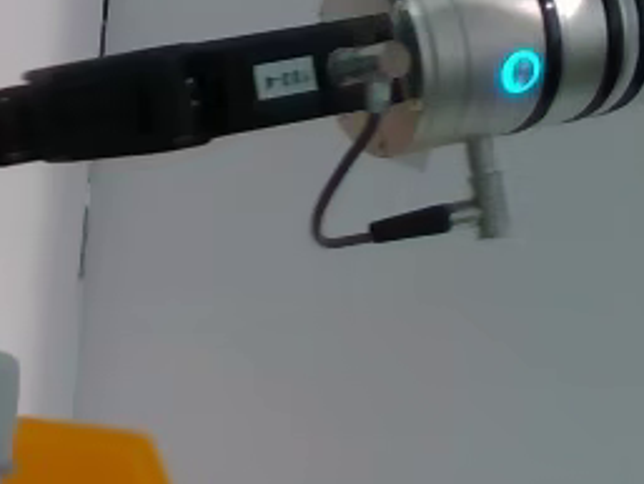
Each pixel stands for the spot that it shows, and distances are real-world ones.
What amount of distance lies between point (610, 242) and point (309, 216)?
0.589 ft

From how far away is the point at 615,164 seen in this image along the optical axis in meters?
0.88

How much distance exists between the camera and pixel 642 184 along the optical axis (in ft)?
2.86

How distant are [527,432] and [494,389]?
3.1 cm

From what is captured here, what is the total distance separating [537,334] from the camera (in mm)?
885

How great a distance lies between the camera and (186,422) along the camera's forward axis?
0.94 metres

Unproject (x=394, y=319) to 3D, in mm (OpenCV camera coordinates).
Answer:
(43, 46, 908)

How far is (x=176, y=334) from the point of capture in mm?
949

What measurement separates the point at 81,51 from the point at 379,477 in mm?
319

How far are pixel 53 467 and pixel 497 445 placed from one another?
358 millimetres

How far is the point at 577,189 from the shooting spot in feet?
2.89

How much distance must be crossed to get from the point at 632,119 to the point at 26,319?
1.222ft

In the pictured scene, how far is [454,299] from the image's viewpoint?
89.9 cm

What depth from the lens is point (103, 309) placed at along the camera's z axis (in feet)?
3.16

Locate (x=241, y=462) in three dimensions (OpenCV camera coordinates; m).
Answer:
(-0.049, 0.136, 0.933)

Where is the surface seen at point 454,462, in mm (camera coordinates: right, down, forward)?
(78, 129, 895)

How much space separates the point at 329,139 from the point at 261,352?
0.448 ft

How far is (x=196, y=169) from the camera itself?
94.9cm
